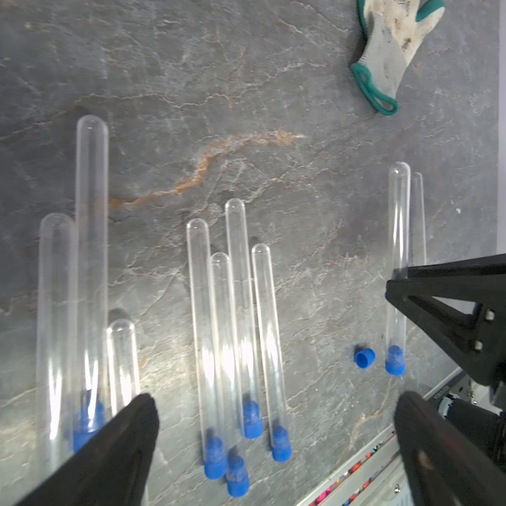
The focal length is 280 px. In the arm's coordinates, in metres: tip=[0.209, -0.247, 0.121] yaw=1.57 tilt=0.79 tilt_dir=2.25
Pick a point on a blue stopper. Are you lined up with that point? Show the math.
Blue stopper: pixel (237, 477)
Going straight down, the gripper lands at: (167, 335)
Error right in the picture ≈ 0.046 m
Error up in the picture ≈ -0.100 m
Picture right, in the arm's axes = (cos(yaw), sin(yaw)) = (cos(1.57), sin(1.57)) = (0.001, 1.000)
Picture up, in the arm's axes = (-sin(yaw), cos(yaw)) = (-1.000, 0.001)
Move = error right * picture right + error up * picture up = 0.046 * (0.001, 1.000) + (-0.100) * (-1.000, 0.001) = (0.100, 0.046) m
Goal = tip + move = (0.209, -0.247) + (0.100, 0.046) = (0.309, -0.201) m
Distance to move = sqrt(0.100^2 + 0.046^2) = 0.110 m
Lined up (within 0.02 m)? 0.110 >= 0.02, so no
